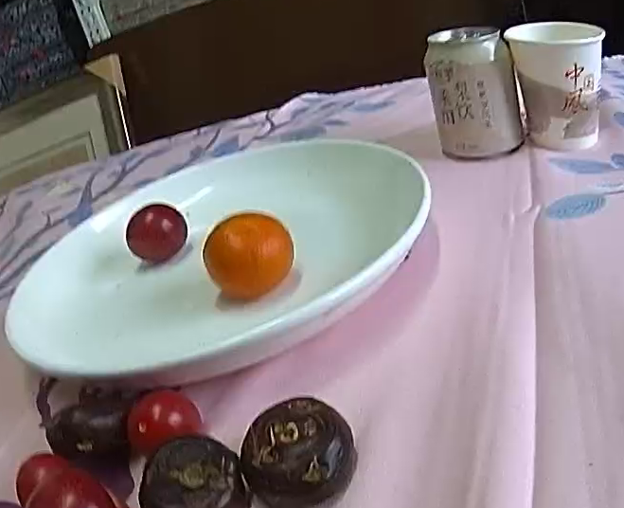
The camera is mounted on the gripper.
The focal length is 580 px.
> How far is the spot at (472, 313) located from the spot at (336, 247)?
A. 3.1 cm
B. 5.6 cm
C. 10.2 cm
C
> distance camera the spot at (438, 470)
A. 7.3 cm
B. 30.1 cm
C. 18.8 cm
D. 11.8 cm
C
> What distance is there between the spot at (584, 66) and the spot at (438, 470)?
A. 60.1 cm
B. 30.2 cm
C. 119.7 cm
B
> am i right that the spot at (336, 247) is further from camera than the spot at (160, 94)
A. Yes
B. No
B
> Can you tell how far the spot at (584, 66) is from the camera?
A. 154.8 cm
B. 322.7 cm
C. 35.6 cm
D. 74.3 cm
C
> Need the farther of the spot at (3, 10) and the spot at (472, 313) from the camera.
A. the spot at (3, 10)
B. the spot at (472, 313)
A
> What's the distance to the spot at (320, 242) from the camera position?
A. 35.3 cm
B. 51.1 cm
A
